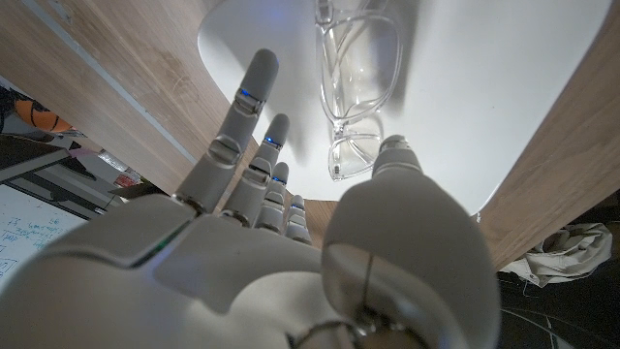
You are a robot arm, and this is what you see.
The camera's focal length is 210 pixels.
closest to cam between the spot at pixel <519, 56> and the spot at pixel <290, 65>? Reply in plain English. Answer: Pretty sure it's the spot at pixel <519, 56>.
closest to cam between the spot at pixel <50, 179> and the spot at pixel <547, 174>? Reply in plain English. Answer: Pretty sure it's the spot at pixel <547, 174>.
closest to cam between the spot at pixel <365, 126> and the spot at pixel <108, 168>? Reply in plain English. Answer: Pretty sure it's the spot at pixel <365, 126>.
If I drew a straight line from the spot at pixel <547, 174> to the spot at pixel <365, 126>, how long would it be? Reply in plain English. Answer: About 0.143 meters.
Along the viewing direction, how far away is the spot at pixel <148, 84>? Reply in plain English. Answer: Its depth is about 0.235 meters.
Report the point-to-point distance between the spot at pixel <290, 65> and the spot at pixel <50, 179>. Reply in plain English. Answer: Around 2.068 meters.
What distance is there between the spot at pixel <148, 84> and the spot at pixel <108, 168>? Reply in plain English. Answer: The distance is about 1.696 meters.
